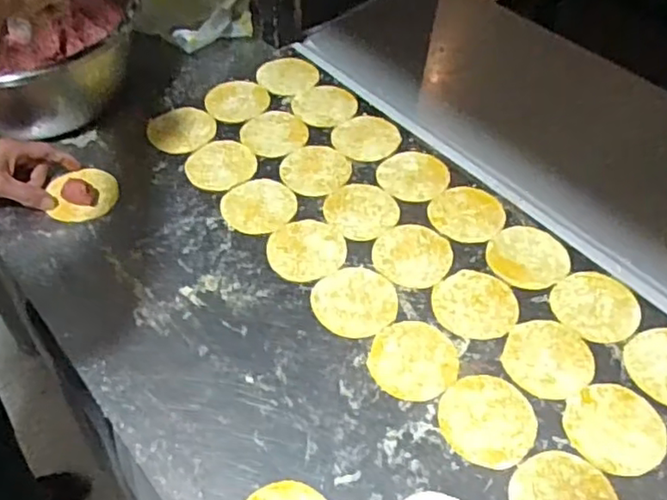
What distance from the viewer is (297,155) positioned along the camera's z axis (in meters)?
0.777

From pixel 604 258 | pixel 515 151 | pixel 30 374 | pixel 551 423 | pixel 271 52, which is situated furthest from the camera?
pixel 30 374

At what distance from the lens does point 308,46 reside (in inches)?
37.02

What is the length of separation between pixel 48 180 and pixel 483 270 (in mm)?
496

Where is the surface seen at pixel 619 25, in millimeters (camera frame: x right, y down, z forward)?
(414, -326, 952)

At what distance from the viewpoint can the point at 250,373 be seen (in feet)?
1.937

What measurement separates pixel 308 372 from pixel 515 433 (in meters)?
0.188

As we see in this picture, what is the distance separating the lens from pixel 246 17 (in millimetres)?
907

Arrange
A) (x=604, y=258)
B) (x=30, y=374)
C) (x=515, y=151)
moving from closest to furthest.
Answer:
(x=604, y=258)
(x=515, y=151)
(x=30, y=374)

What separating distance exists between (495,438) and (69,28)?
0.665 metres

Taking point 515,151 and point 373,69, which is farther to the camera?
point 373,69

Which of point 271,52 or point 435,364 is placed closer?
point 435,364

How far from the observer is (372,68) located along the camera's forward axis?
0.931 metres

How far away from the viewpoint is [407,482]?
1.751ft

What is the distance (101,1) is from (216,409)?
1.755ft

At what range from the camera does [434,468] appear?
542 millimetres

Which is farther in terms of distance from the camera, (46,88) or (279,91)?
(279,91)

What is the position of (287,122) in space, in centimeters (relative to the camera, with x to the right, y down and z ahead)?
(-5.8, -16.2, 81.4)

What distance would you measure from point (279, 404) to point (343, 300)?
5.09 inches

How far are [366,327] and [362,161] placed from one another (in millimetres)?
237

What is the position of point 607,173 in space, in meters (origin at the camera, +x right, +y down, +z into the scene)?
(0.328, -0.092, 0.787)

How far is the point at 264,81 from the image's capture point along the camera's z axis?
86.3cm

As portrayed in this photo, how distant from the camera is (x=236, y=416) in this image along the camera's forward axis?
1.846 feet
